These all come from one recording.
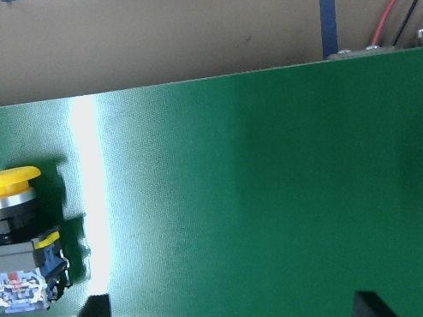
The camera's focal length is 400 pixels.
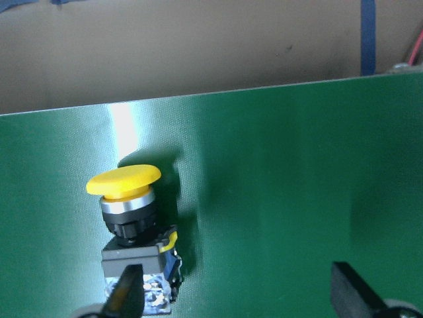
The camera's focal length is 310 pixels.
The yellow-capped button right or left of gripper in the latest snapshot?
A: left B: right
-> A: left
